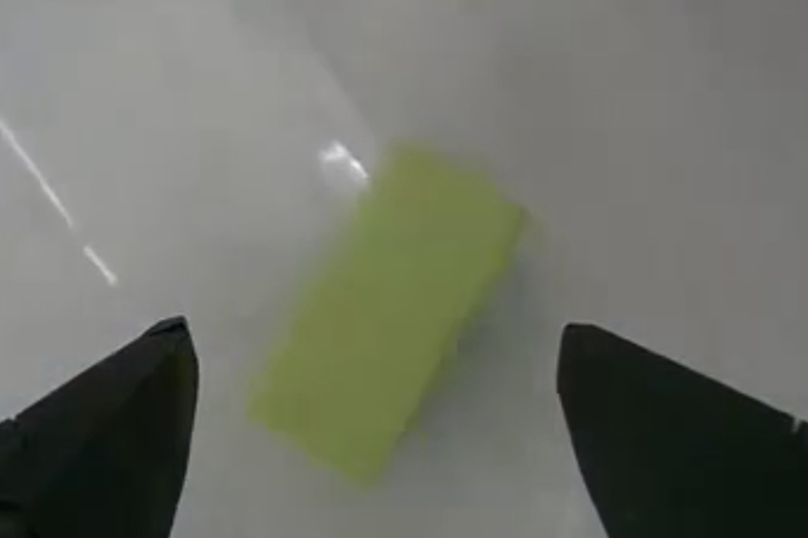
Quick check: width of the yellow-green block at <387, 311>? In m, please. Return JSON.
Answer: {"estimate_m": 0.031}
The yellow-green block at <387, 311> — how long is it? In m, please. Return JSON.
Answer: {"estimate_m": 0.063}
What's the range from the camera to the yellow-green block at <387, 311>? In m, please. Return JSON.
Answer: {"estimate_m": 0.146}
